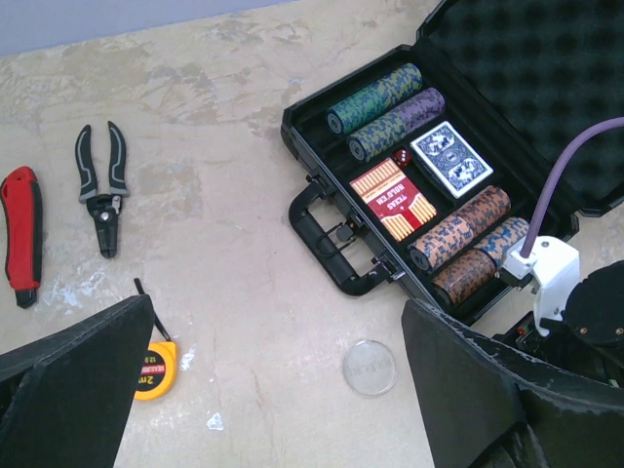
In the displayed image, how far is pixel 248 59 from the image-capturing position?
0.58 meters

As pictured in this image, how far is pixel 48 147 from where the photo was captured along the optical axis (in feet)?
1.66

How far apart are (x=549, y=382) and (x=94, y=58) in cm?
64.4

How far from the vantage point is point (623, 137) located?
47.6 cm

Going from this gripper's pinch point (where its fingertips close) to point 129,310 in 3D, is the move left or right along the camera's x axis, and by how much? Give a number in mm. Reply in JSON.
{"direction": "left", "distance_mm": 43}

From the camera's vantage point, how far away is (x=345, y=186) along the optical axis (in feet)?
1.58

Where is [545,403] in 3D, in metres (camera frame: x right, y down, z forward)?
(0.036, 0.026, 0.066)

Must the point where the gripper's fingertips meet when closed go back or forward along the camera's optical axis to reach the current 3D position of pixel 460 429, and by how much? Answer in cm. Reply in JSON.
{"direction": "back", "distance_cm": 5.0}

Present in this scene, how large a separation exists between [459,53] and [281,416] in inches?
19.41

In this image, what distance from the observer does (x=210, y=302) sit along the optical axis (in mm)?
467

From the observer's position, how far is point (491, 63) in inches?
20.96

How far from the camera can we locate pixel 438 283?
1.513 ft

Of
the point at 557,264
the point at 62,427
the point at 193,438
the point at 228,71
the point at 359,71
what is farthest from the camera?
the point at 228,71

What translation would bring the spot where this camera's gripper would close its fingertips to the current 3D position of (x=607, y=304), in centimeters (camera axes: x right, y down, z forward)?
(20.1, 2.0, 12.4)

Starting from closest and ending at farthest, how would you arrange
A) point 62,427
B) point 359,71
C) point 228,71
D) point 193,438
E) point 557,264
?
point 62,427 < point 557,264 < point 193,438 < point 359,71 < point 228,71

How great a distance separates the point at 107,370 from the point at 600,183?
1.842 ft

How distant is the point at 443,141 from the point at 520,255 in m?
0.23

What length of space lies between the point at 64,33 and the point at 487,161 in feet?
1.91

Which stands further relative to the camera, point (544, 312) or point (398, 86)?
point (398, 86)

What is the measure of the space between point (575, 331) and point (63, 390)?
29.8 centimetres

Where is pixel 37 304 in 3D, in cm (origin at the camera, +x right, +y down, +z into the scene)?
(-29.8, 7.7, 44.3)

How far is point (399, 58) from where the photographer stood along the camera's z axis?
56.0 centimetres

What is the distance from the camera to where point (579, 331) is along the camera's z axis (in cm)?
27.8

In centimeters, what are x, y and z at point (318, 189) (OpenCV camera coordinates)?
(0.7, -5.1, 48.8)

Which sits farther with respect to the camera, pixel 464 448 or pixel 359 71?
pixel 359 71

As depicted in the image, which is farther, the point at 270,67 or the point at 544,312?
the point at 270,67

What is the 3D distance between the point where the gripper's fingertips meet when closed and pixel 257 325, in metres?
0.33
